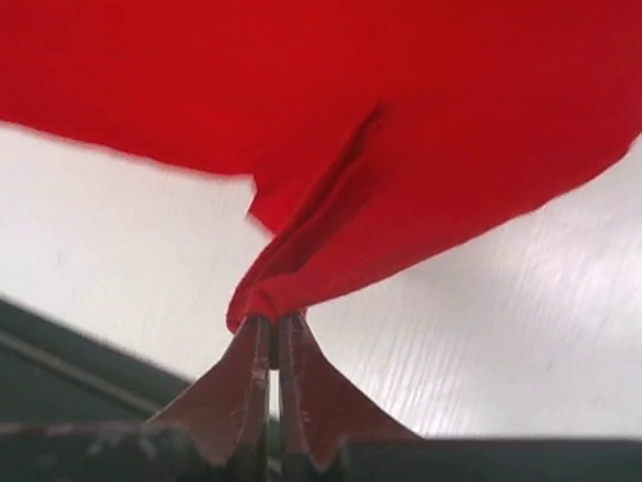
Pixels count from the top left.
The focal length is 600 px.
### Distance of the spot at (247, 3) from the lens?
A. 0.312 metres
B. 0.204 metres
A.

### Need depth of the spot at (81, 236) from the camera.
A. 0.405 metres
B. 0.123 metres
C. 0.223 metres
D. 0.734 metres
A.

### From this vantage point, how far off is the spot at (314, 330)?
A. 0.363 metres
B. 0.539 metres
A.

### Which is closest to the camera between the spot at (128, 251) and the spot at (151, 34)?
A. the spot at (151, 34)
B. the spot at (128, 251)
A.

